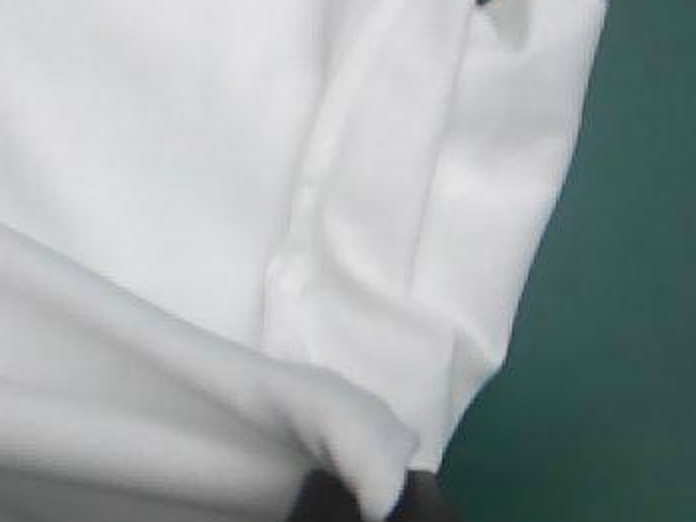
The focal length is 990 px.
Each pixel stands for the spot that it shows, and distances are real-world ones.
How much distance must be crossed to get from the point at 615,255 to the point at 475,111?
0.052 meters

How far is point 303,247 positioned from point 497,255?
4.9cm

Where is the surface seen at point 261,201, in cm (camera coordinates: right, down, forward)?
(-2.2, -1.5, 25.2)

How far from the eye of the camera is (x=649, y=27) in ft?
0.856

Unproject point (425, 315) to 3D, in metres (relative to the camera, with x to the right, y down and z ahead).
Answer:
(0.019, 0.013, 0.241)

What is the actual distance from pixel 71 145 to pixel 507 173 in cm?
11.2

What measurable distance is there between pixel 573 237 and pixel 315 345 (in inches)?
2.93

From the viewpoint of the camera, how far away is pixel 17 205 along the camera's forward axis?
0.824ft

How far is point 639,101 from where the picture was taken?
25.9 cm

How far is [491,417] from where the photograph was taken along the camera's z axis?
0.836 ft

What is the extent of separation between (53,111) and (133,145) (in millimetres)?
22

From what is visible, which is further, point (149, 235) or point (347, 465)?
point (149, 235)

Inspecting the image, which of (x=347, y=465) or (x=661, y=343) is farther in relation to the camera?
(x=661, y=343)

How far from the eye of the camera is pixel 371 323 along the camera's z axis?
0.784ft

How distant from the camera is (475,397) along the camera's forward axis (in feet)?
0.838

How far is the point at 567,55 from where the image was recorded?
0.255 m

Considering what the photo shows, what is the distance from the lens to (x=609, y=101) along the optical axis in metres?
0.260

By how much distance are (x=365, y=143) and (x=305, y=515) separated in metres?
0.156

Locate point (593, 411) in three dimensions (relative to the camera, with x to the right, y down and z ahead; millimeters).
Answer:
(63, 39, 253)

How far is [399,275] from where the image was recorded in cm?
24.1
